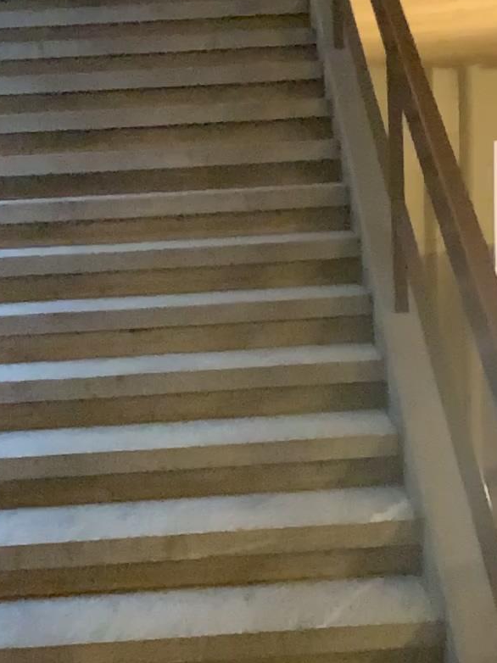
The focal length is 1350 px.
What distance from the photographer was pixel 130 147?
5076 millimetres

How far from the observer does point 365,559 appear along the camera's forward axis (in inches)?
132

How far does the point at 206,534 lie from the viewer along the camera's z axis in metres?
3.43

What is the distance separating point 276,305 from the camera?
437 cm

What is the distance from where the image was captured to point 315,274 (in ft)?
14.9

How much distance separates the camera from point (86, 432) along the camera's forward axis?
3772 mm

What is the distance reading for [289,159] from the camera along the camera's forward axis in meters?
5.02
